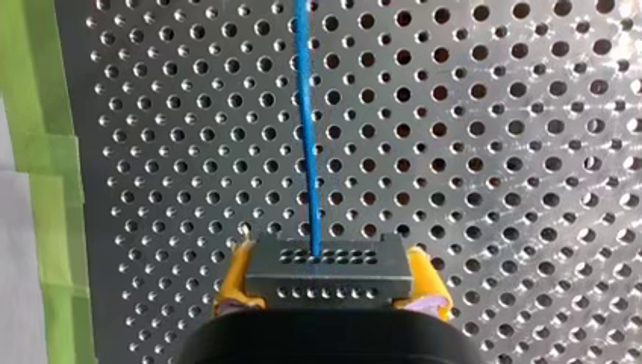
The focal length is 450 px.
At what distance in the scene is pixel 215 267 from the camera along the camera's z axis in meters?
0.30

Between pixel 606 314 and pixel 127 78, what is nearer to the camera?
pixel 606 314

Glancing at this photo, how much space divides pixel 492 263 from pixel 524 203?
0.128 ft

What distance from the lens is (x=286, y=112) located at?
275 millimetres

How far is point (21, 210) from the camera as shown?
0.33 m

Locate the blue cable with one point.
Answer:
[306, 129]

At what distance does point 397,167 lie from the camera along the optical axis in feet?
0.88

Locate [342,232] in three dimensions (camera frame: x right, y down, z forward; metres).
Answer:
(0.012, 0.024, 0.282)

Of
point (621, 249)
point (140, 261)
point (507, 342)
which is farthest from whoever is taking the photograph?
point (140, 261)

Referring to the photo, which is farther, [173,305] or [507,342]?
[173,305]

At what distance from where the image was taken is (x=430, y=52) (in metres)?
0.25

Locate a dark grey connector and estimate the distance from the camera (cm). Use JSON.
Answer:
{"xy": [329, 269], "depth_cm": 10.7}

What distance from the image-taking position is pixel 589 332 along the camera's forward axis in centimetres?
26.7

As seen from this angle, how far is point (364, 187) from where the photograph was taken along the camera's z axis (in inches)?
10.77

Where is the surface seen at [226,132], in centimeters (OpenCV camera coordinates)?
(-6.0, -3.8, 28.3)

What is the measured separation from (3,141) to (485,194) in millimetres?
320

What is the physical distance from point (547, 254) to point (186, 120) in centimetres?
22.9

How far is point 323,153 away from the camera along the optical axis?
0.898ft

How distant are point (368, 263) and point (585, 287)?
0.21 metres
